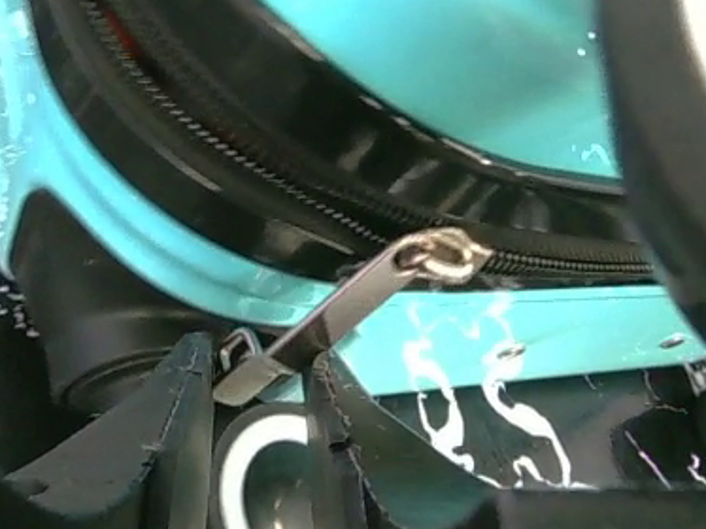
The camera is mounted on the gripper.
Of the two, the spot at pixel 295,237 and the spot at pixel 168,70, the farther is the spot at pixel 295,237.
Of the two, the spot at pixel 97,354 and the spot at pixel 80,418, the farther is the spot at pixel 80,418.
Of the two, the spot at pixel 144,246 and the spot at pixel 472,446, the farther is the spot at pixel 472,446.
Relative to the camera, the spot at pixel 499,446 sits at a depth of 28.8 centimetres.
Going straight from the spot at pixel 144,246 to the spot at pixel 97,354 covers 3.0 centimetres.
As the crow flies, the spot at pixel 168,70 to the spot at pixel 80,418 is 12.1 centimetres.
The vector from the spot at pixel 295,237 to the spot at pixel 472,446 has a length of 16.8 centimetres.
